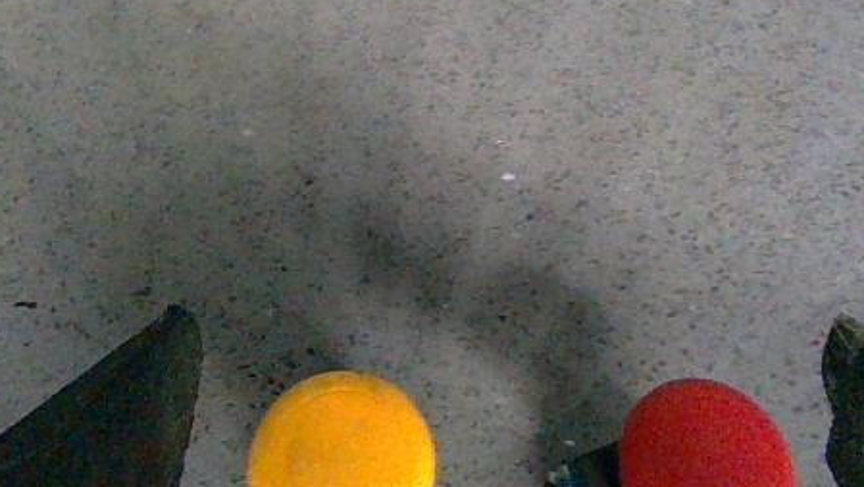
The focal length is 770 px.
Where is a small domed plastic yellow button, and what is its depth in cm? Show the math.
Position in the image: (343, 470)
Endpoints: (247, 470), (435, 470)
Span in the image = 435 - 247 = 188 px
Physical span ≈ 3.7 cm
Depth = focal length * physical span / span in the image = 770 * 3.7 / 188 = 15.2 cm
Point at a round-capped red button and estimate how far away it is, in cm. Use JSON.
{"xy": [707, 470], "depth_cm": 15.7}
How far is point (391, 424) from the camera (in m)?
0.154
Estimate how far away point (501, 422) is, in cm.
22.9
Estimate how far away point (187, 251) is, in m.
0.253
